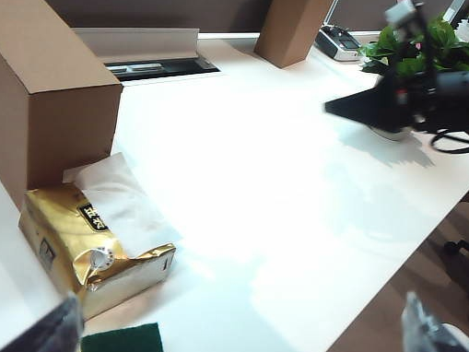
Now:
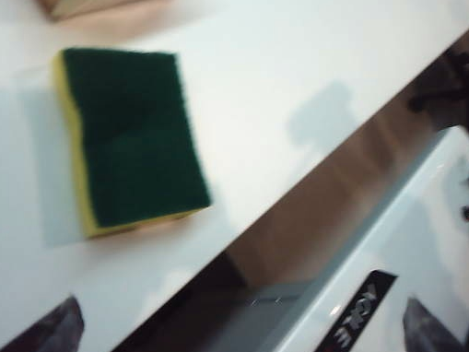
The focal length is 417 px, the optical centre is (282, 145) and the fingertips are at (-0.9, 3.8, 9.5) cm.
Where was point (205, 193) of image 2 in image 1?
out of view
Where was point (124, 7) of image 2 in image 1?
[128, 301]
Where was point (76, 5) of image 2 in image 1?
[93, 308]
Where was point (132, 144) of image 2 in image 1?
out of view
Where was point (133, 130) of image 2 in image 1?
out of view
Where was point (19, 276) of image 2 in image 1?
out of view
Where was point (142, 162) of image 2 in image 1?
out of view
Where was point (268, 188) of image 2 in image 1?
out of view
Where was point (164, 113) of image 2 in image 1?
out of view
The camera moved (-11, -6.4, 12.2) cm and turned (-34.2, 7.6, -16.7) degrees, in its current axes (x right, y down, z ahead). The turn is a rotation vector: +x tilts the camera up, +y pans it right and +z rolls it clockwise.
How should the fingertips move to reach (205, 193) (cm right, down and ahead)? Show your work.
In image 1: out of view, so can't triangulate
Estimated depth: about 25.7 cm
Right of the camera = (x - centre x) * depth / focal length = (205 - 282) * 25.7 / 417 = -4.7 cm
Down from the camera = (y - centre y) * depth / focal length = (193 - 145) * 25.7 / 417 = 3.0 cm
From the fingertips = (right, down, depth) - fingertips = (-4.7, 3.0, 25.7) - (-0.9, 3.8, 9.5) = (-3.8, -0.8, 16.2) cm
Between the fingers? no
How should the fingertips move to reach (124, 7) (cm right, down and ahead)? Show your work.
In image 1: (128, 301)
Lens distortion: small
Corrected for the turn = (128, 301) rotated by (34.2, -7.6, 16.7) degrees = (59, -15)
Shift in x = 59 - 124 = -65 px
Pixels from centre = 59 - 282 = -223 px
Depth = (focal length * move right - pixels from centre * move ahead) / shift = (417 * (-11) - (-223) * 12.2) / (-65) = (-4587 - (-2720.6)) / (-65) = -1866.4 / (-65) = 28.7 cm
Right of the camera = (x - centre x) * depth / focal length = (124 - 282) * 28.7 / 417 = -10.9 cm
Down from the camera = (y - centre y) * depth / focal length = (7 - 145) * 28.7 / 417 = -9.5 cm
From the fingertips = (right, down, depth) - fingertips = (-10.9, -9.5, 28.7) - (-0.9, 3.8, 9.5) = (-10.0, -13.3, 19.2) cm
Between the fingers? no
